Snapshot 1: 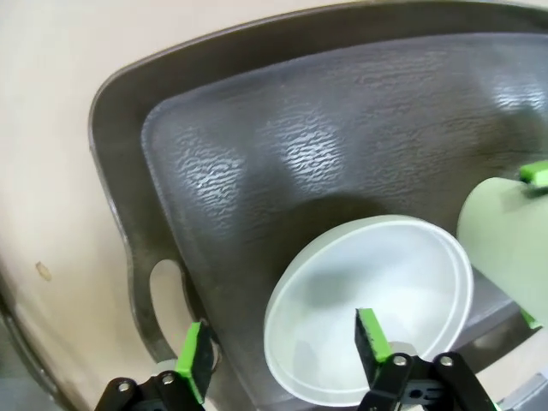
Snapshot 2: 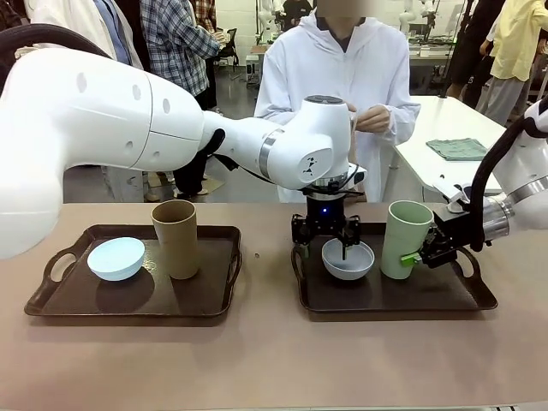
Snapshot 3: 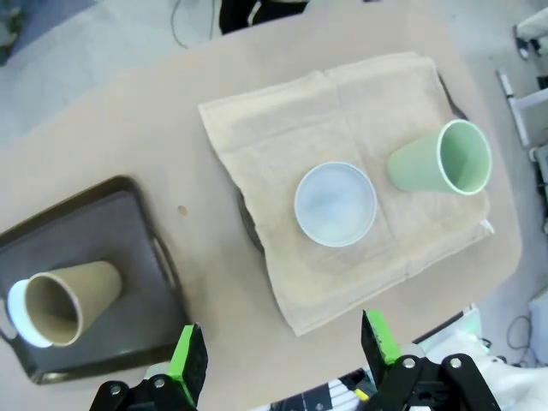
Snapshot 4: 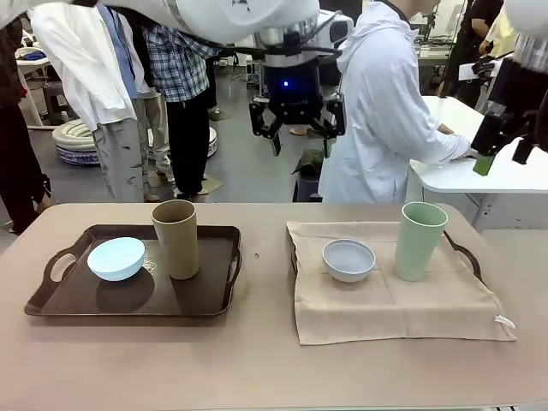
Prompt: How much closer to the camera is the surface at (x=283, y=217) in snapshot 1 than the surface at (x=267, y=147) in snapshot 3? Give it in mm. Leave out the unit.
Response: 283

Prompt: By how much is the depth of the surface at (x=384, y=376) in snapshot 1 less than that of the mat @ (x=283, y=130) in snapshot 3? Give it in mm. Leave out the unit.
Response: 367

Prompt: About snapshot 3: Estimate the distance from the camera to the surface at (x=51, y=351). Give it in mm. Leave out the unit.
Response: 402

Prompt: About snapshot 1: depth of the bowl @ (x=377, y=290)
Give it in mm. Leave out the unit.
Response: 176

